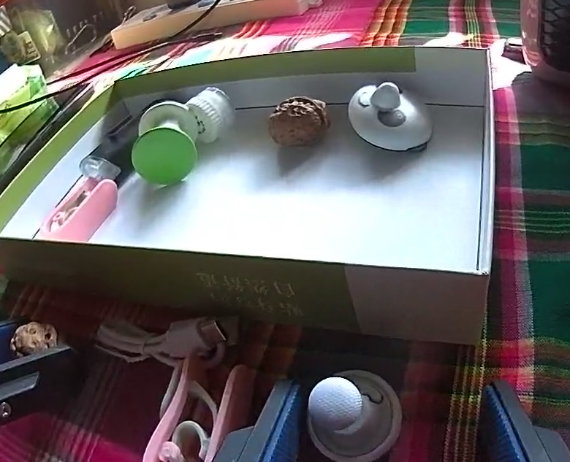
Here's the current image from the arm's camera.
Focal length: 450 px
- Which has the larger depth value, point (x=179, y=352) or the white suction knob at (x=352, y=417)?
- Point (x=179, y=352) is the more distant one.
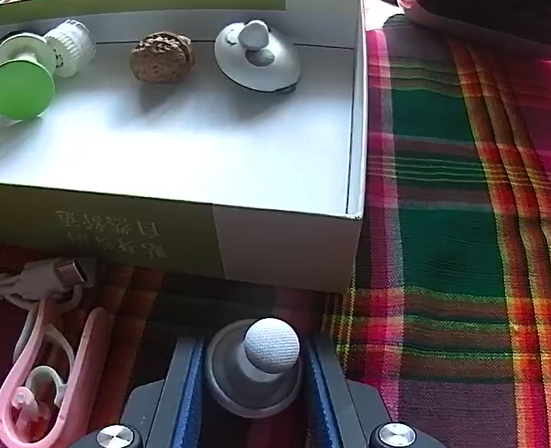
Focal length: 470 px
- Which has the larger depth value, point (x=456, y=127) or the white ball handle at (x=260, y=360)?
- Point (x=456, y=127) is the more distant one.
